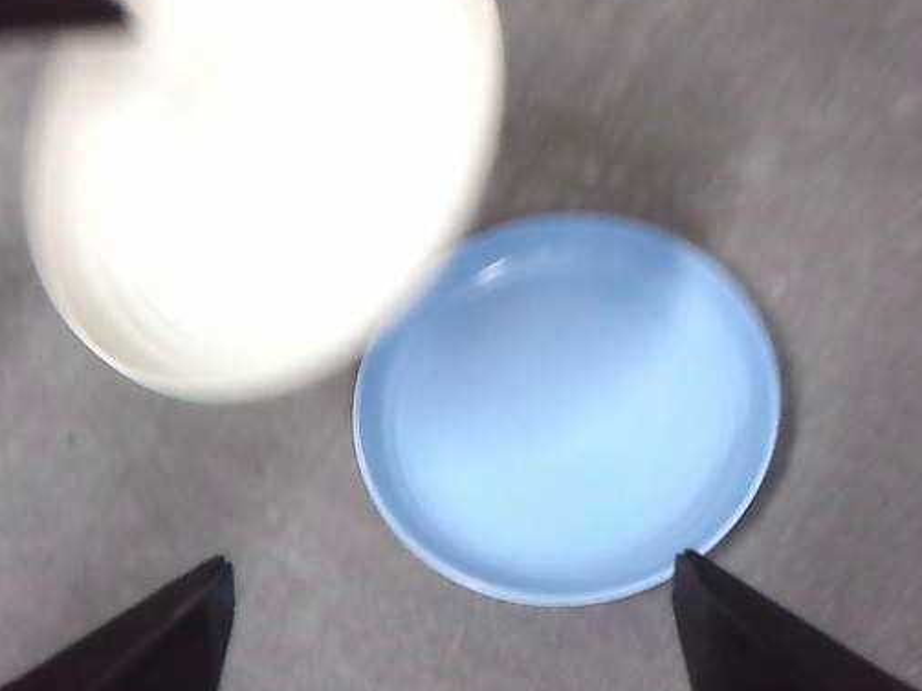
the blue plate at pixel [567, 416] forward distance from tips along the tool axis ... 0.27 metres.
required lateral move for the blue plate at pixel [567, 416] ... Right.
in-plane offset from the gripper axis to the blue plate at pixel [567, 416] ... Right 0.06 metres, down 0.09 metres.
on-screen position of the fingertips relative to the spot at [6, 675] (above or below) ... Above.
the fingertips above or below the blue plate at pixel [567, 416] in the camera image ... Below.
